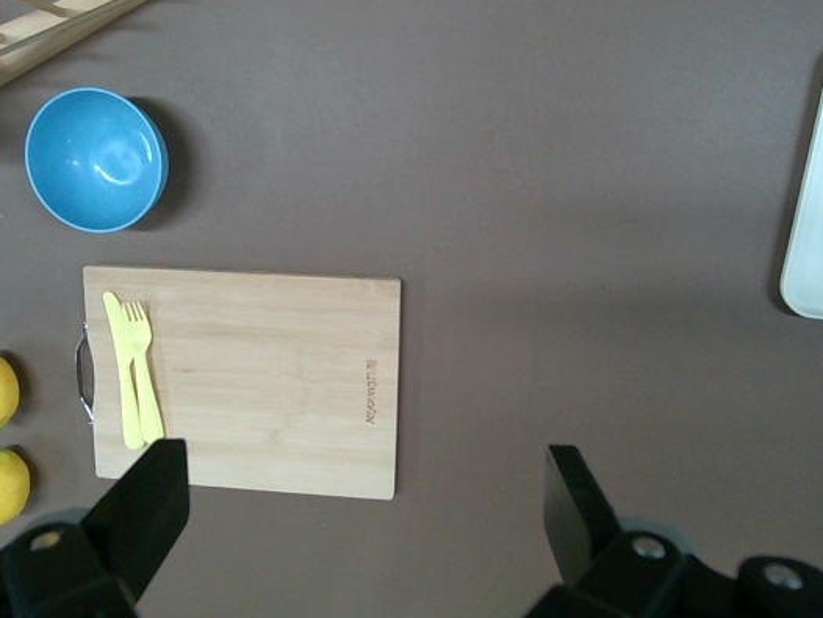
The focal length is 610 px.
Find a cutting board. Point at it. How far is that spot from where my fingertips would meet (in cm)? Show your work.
Where the fingertips would meet: at (367, 478), depth ~ 16.4 cm
Cutting board: at (273, 366), depth ~ 62.8 cm
Forward = object depth - fingertip depth = 62.8 - 16.4 = 46.4 cm
Right of the fingertips ~ -12.7 cm
Down from the fingertips ~ 6.0 cm
Distance = sqrt(forward**2 + right**2 + down**2) = sqrt(46.4**2 + (-12.7)**2 + 6.0**2) = 48.5 cm
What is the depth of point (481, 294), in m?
0.613
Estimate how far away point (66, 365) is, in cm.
65.6
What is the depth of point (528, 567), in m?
0.658
